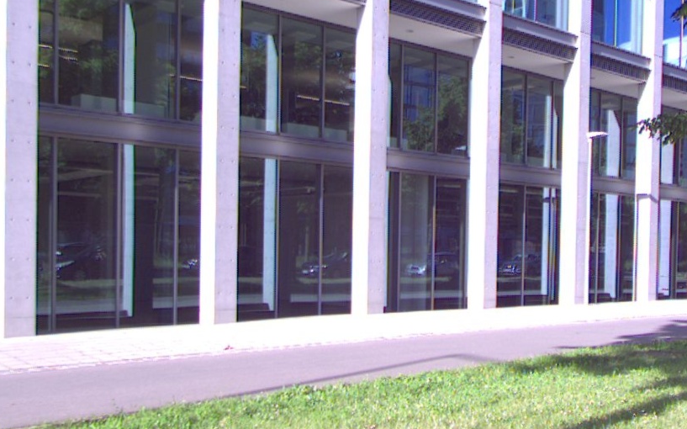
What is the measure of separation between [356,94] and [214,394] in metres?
10.8

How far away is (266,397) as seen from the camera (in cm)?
843

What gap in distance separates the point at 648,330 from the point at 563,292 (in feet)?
23.8

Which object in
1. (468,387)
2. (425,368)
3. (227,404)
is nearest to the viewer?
(227,404)

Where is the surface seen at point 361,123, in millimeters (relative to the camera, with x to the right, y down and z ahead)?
(403, -1886, 18301)

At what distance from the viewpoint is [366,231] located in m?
18.0

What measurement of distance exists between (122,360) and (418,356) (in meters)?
4.09

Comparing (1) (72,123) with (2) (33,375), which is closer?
(2) (33,375)

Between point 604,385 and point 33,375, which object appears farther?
point 33,375

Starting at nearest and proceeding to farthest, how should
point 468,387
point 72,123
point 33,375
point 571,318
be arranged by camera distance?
point 468,387, point 33,375, point 72,123, point 571,318

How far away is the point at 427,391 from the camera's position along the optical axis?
27.8ft

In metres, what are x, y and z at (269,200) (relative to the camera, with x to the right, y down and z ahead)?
(-1.82, -0.32, 20.92)

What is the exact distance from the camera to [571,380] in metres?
9.08

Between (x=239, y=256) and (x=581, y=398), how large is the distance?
9175 mm

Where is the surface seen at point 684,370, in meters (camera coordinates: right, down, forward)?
(4.10, 1.80, 9.77)

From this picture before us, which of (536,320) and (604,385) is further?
(536,320)

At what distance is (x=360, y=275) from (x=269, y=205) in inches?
153

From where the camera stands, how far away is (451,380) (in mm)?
9501

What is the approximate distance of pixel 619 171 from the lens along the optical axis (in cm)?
2733

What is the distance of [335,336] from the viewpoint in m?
13.9

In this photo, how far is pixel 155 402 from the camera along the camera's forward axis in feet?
27.8

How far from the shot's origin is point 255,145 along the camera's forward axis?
18365 mm

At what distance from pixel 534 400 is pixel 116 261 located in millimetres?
13992
